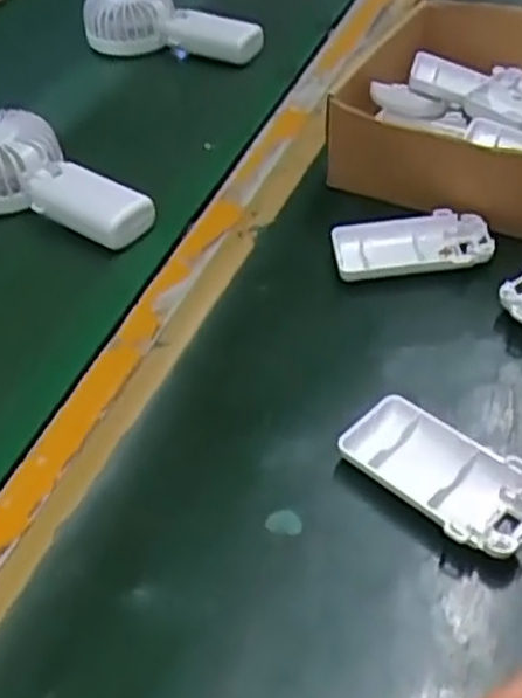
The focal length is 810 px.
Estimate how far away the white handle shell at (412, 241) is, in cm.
50.3
